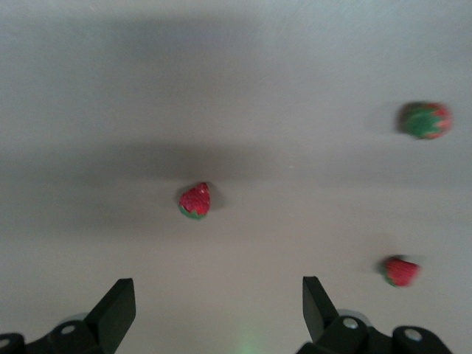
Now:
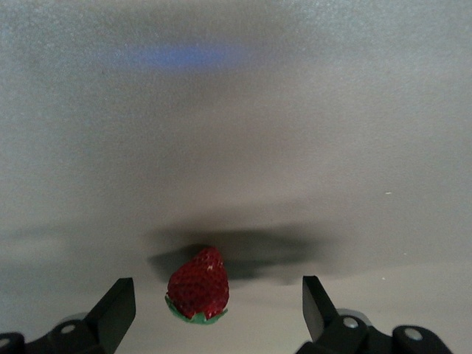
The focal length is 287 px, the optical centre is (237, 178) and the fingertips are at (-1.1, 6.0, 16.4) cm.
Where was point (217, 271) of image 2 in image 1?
[207, 193]
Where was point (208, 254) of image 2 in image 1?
[204, 185]
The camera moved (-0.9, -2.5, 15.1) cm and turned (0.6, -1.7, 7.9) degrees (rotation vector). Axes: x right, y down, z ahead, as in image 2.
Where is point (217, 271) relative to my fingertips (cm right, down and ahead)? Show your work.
In image 1: (207, 193)
Lens distortion: small
Corrected for the turn = (207, 193) rotated by (-0.6, 1.7, -7.9) degrees = (218, 199)
Shift in y = 199 - 271 = -72 px
Pixels from centre = 199 - 178 = 21 px
Depth = (focal length · move down - pixels from centre · move ahead) / shift = (287 · (-2.5) - 21 · 15.1) / (-72) = (-717.5 - 317.1) / (-72) = -1034.6 / (-72) = 14.4 cm
Right of the camera = (x - centre x) · depth / focal length = (217 - 237) · 14.4 / 287 = -1.0 cm
Down from the camera = (y - centre y) · depth / focal length = (271 - 178) · 14.4 / 287 = 4.7 cm
From the fingertips = (right, down, depth) - fingertips = (-1.0, 4.7, 14.4) - (-1.1, 6.0, 16.4) = (0.1, -1.3, -2.0) cm
Would the fingertips close on that exact spot? maybe
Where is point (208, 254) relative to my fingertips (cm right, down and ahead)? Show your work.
In image 1: (204, 185)
Lens distortion: small
Corrected for the turn = (204, 185) rotated by (-0.6, 1.7, -7.9) degrees = (214, 192)
Shift in y = 192 - 254 = -62 px
Pixels from centre = 192 - 178 = 14 px
Depth = (focal length · move down - pixels from centre · move ahead) / shift = (287 · (-2.5) - 14 · 15.1) / (-62) = (-717.5 - 211.4) / (-62) = -928.9 / (-62) = 15.0 cm
Right of the camera = (x - centre x) · depth / focal length = (208 - 237) · 15.0 / 287 = -1.5 cm
Down from the camera = (y - centre y) · depth / focal length = (254 - 178) · 15.0 / 287 = 4.0 cm
From the fingertips = (right, down, depth) - fingertips = (-1.5, 4.0, 15.0) - (-1.1, 6.0, 16.4) = (-0.4, -2.0, -1.4) cm
Would the fingertips close on that exact spot? no
